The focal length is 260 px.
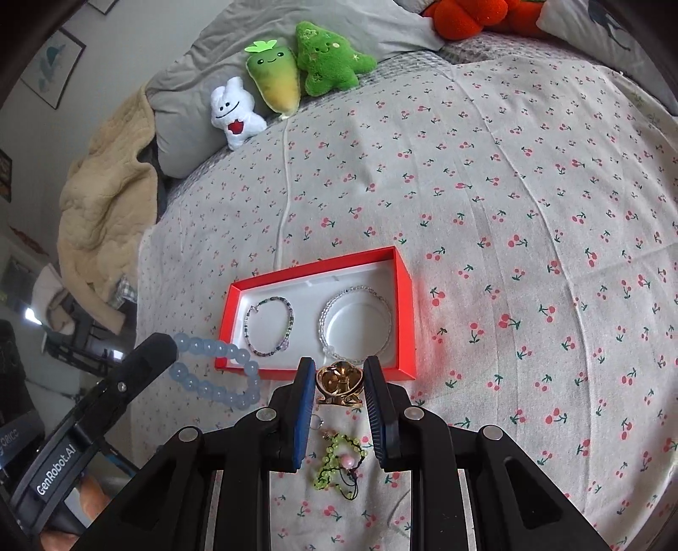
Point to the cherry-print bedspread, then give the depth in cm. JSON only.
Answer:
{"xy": [529, 254], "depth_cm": 18.1}

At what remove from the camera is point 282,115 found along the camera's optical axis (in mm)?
473

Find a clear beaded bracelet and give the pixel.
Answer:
(355, 321)

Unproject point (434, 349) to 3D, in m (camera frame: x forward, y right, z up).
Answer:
(0.197, 0.075, -0.041)

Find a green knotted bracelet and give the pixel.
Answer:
[339,459]

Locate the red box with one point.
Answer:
[405,311]

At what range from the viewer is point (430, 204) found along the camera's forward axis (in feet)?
0.77

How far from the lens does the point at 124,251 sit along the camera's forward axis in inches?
26.86

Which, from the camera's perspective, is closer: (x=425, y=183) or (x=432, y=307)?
(x=432, y=307)

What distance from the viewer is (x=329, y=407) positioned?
0.718 feet

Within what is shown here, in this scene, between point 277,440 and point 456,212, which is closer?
point 277,440

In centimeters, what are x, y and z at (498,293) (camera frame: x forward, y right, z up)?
(18.5, 12.9, 0.5)

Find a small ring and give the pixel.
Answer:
(318, 421)

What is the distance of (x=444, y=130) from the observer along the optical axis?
0.27 metres

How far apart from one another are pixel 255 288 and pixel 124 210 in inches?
32.22

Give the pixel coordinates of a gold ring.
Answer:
[339,384]

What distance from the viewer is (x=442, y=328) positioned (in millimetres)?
200

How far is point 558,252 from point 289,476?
1.048 feet

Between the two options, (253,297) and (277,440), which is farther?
(253,297)

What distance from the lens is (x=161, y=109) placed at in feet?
1.70

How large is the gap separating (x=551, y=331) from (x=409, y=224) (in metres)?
0.16

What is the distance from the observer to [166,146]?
0.57 metres

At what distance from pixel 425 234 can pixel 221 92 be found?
60.6cm
